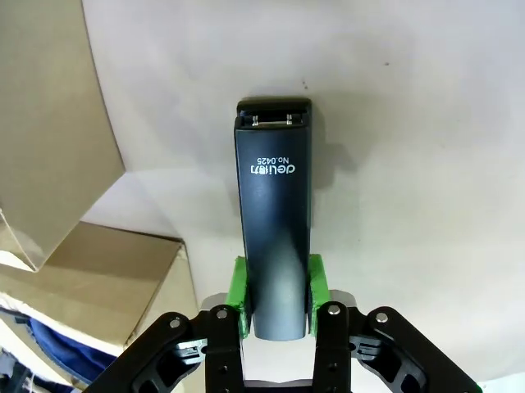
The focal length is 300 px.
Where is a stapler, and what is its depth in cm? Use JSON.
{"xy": [273, 205], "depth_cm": 11.3}
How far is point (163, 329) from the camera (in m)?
0.10
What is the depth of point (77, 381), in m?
0.29
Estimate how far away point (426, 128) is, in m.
0.12
